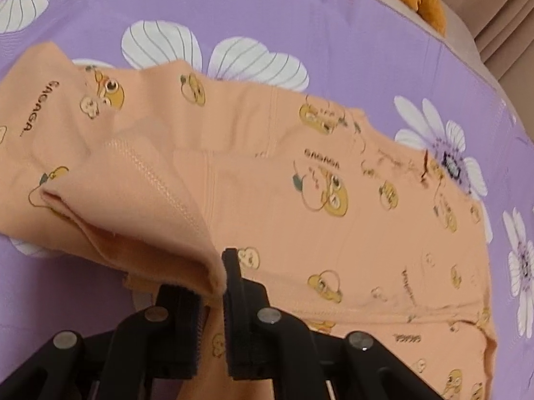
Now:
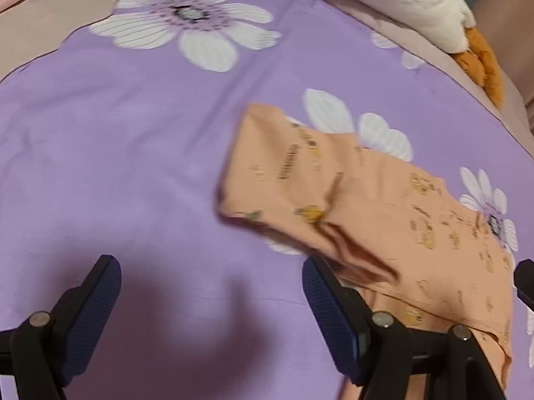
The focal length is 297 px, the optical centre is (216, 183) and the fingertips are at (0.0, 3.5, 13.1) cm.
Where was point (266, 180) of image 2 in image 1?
[3, 142]
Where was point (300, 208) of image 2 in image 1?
[44, 174]
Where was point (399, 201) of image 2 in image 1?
[273, 149]
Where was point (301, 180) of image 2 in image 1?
[49, 129]
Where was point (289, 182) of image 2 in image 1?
[32, 134]
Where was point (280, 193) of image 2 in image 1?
[17, 157]
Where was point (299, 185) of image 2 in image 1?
[46, 137]
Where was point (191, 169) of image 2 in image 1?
out of view
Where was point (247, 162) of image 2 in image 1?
out of view
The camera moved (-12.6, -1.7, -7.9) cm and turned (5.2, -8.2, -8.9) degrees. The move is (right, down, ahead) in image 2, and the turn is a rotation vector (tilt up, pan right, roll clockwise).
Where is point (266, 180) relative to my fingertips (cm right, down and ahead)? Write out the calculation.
Match in image 1: (3, 142)
Lens distortion: too large to triangulate
Depth by eye ≈ 22.9 cm
Right of the camera = (x − centre x) × depth / focal length = (266 − 216) × 22.9 / 297 = 3.9 cm
Down from the camera = (y − centre y) × depth / focal length = (180 − 183) × 22.9 / 297 = -0.2 cm
Offset = (right, down, depth) − fingertips = (3.9, -0.2, 22.9) − (0.0, 3.5, 13.1) = (3.9, -3.7, 9.8) cm
Between the fingers? no
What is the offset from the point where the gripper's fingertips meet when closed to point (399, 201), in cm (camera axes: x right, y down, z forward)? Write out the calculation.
Match in image 1: (273, 149)
Lens distortion: too large to triangulate
Depth by eye ≈ 27.3 cm
Right of the camera ≈ 19.6 cm
Down from the camera ≈ 1.9 cm
Offset = (right, down, depth) − fingertips = (19.6, 1.9, 27.3) − (0.0, 3.5, 13.1) = (19.6, -1.6, 14.2) cm
Between the fingers? no
